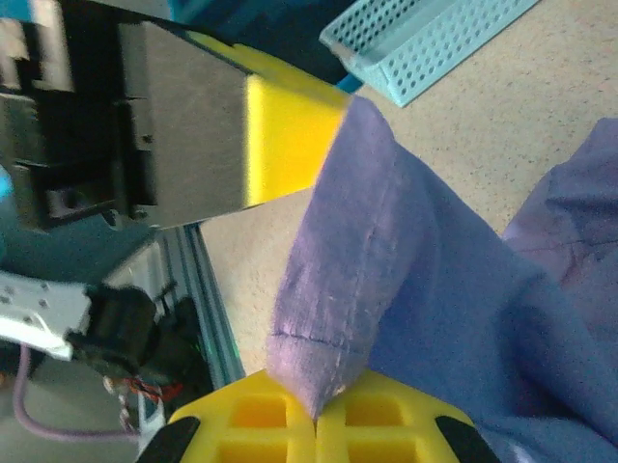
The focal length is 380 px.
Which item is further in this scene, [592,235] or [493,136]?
[493,136]

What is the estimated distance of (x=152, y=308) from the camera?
1.369 ft

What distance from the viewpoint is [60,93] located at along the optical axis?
0.339 ft

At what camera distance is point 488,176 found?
395 millimetres

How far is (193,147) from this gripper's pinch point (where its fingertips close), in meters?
0.070

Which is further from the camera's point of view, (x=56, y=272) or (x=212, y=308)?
(x=56, y=272)

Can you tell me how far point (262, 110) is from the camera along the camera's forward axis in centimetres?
9.4

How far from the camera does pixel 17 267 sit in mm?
649

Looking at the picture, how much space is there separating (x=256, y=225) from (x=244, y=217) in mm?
36

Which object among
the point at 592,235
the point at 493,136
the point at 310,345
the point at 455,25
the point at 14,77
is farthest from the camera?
the point at 455,25

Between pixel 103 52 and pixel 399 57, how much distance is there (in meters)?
0.442

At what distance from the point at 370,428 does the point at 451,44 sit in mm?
543

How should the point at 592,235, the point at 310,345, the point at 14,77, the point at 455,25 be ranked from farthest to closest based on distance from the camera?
1. the point at 455,25
2. the point at 592,235
3. the point at 14,77
4. the point at 310,345

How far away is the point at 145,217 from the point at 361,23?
2.053 ft

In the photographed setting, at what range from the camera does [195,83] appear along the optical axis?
0.098m

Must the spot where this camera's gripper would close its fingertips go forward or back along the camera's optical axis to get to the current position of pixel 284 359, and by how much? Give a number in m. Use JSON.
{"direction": "back", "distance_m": 0.025}

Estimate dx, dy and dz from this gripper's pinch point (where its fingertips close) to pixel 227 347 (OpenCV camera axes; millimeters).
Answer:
(-103, 103, 370)

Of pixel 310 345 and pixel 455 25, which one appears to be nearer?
pixel 310 345

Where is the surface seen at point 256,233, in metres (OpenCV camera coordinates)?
(-0.079, -0.002, 0.555)

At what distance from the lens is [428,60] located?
49.3 cm

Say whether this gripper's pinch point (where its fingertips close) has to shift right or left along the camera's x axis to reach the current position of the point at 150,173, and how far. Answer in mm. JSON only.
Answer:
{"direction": "left", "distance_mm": 55}

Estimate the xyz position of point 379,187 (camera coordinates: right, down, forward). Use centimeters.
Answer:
(1.6, -1.1, 8.5)

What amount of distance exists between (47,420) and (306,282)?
2.341ft

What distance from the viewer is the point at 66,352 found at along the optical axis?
368mm

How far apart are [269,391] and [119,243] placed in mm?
720

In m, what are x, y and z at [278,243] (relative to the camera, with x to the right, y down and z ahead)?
(-0.043, 0.011, 0.516)

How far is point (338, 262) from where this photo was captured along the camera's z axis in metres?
0.075
